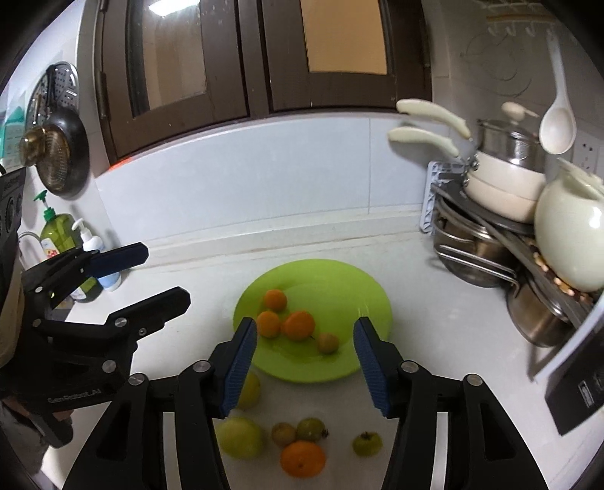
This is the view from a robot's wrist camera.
Q1. is the large orange seen at [298, 325] less than 9 centimeters across
True or false?
A1. True.

Q2. Considering the location of the large orange seen at [298, 325], what displacement along the camera's left/right, up/down and forward/back would the green plate seen at [334, 291] need to reach it? Report lengths in cm. Round it.
A2. left 5, down 3, back 8

